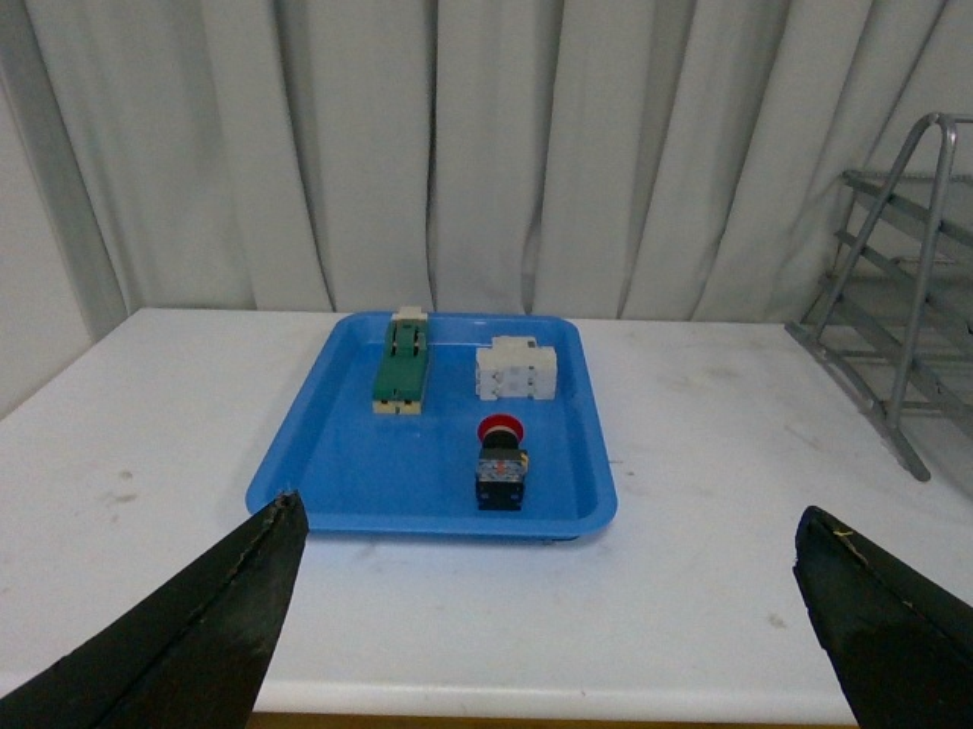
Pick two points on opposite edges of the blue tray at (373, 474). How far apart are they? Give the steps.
Physical span ≈ 26.0 cm
Opposite edges: (285, 420), (600, 429)
Apparent span = √((600 − 285)² + (429 − 420)²) = 315 px
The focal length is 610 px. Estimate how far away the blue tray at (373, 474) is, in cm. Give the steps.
Distance from the camera = focal length × physical span / apparent span = 610 × 26.0 / 315 = 50.3 cm
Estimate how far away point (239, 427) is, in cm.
53.7
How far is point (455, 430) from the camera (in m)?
0.538
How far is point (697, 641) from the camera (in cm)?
36.8
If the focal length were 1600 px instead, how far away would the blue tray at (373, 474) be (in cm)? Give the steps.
Distance from the camera = focal length × physical span / apparent span = 1600 × 26.0 / 315 = 132.1 cm
